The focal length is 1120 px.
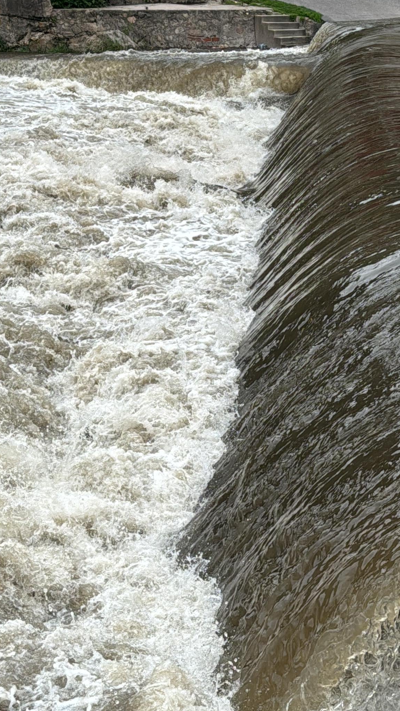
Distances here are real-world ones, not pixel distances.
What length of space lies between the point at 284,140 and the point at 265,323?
609 centimetres

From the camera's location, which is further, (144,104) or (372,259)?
(144,104)

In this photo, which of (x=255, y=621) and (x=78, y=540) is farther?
(x=78, y=540)

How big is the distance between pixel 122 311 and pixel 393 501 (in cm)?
540

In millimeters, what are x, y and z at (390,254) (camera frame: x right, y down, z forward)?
(1403, -749, 8254)

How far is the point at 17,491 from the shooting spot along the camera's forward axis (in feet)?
25.0

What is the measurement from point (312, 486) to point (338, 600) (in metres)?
1.21

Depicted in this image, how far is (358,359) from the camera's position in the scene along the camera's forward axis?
7.17m

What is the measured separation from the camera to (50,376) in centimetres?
938

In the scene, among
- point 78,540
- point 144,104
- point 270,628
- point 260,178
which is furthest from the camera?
point 144,104

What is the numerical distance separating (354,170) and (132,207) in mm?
3551

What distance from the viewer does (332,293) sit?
27.1 feet

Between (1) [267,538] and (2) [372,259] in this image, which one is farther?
(2) [372,259]

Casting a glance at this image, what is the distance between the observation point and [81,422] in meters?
8.74

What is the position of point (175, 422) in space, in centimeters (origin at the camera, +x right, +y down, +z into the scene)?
(-19, 51, 854)

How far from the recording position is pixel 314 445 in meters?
6.76

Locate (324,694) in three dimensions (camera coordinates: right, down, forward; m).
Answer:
(0.53, 1.43, 4.88)

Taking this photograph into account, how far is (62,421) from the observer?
345 inches

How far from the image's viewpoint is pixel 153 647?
6.06 metres

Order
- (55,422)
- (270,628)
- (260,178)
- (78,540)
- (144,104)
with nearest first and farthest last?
(270,628) < (78,540) < (55,422) < (260,178) < (144,104)

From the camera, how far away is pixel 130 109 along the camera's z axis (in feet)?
56.3

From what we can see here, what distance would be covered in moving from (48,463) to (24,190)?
5.82m

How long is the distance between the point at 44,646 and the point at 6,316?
179 inches
